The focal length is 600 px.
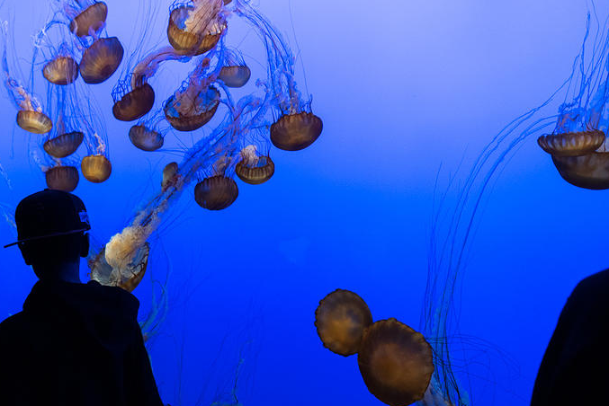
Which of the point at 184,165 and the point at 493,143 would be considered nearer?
the point at 493,143

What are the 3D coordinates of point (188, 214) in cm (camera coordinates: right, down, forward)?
(-49, 5, 248)

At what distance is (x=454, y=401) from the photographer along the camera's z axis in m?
1.85

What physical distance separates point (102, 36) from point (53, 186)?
2.52ft

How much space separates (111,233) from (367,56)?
4.70ft

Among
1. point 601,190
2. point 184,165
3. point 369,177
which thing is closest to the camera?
point 601,190

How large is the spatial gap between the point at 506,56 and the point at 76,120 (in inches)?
78.9

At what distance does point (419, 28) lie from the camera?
1.97 meters

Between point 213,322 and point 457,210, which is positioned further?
point 213,322

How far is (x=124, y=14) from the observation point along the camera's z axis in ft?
8.90

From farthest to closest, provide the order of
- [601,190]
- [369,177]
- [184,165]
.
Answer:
1. [184,165]
2. [369,177]
3. [601,190]

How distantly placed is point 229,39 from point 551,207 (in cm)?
135

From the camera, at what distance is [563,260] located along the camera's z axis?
1747 mm

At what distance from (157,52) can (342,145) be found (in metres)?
0.98

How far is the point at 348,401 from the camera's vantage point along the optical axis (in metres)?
2.04

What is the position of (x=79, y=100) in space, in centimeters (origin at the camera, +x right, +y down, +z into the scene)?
(-109, -50, 286)

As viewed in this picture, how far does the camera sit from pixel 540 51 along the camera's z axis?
180 cm

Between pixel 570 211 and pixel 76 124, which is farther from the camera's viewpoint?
pixel 76 124

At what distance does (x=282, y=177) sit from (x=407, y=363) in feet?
2.67

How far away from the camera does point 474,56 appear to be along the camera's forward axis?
6.22 feet

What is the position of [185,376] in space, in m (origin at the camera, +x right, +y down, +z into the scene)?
(-0.49, 0.72, 2.44)

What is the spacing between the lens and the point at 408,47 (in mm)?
1998

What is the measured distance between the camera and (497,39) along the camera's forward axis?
1863 mm
